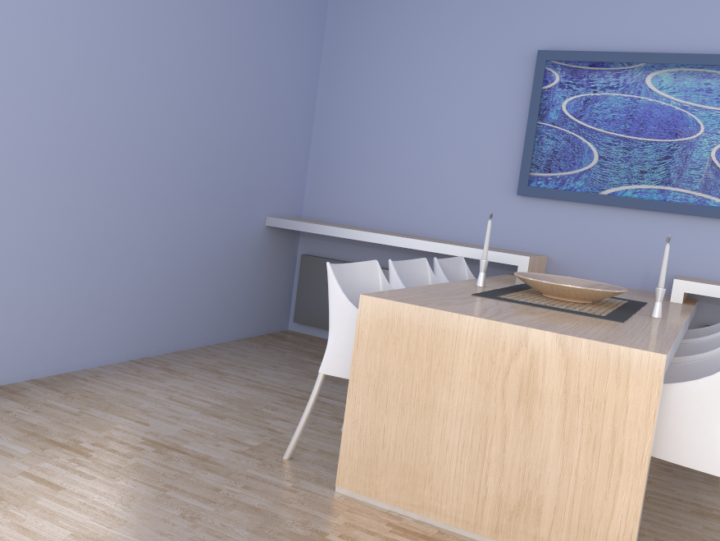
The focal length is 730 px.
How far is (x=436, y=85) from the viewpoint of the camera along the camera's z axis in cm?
487

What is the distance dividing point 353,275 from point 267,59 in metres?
2.20

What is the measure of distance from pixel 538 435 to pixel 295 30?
3.53m

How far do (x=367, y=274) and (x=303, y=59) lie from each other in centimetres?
246

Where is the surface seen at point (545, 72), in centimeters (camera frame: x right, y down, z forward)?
(115, -122, 447)

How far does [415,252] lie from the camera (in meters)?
4.98

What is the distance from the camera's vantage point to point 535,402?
229cm

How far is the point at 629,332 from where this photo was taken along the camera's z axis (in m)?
2.46

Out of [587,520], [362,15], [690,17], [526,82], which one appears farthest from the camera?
[362,15]

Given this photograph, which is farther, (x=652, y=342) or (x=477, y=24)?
(x=477, y=24)

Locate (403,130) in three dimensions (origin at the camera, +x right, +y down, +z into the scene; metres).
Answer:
(0.30, -0.96, 4.99)

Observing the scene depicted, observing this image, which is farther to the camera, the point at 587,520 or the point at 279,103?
the point at 279,103

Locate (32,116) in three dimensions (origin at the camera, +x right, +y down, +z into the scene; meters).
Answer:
(-1.46, -0.68, 3.22)

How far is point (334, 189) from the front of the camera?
525 centimetres

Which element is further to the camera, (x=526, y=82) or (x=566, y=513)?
(x=526, y=82)

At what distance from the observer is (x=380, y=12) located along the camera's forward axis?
16.5 feet

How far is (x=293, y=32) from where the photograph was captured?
489cm

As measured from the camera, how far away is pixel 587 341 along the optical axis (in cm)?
221

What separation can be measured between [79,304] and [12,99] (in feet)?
3.44

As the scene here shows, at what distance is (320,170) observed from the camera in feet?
17.4

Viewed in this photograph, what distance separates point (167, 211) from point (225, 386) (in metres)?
1.06

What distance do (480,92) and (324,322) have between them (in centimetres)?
192

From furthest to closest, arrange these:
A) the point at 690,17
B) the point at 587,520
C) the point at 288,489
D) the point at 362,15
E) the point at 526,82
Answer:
1. the point at 362,15
2. the point at 526,82
3. the point at 690,17
4. the point at 288,489
5. the point at 587,520
